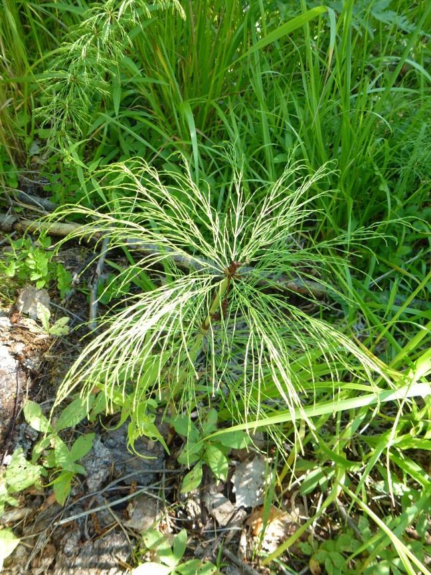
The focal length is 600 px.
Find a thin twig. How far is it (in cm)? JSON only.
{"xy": [105, 506], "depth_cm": 54.7}
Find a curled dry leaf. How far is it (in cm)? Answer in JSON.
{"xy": [273, 526], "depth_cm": 56.3}
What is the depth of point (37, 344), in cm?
61.1
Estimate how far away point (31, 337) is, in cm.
61.4
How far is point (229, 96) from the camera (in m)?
0.732
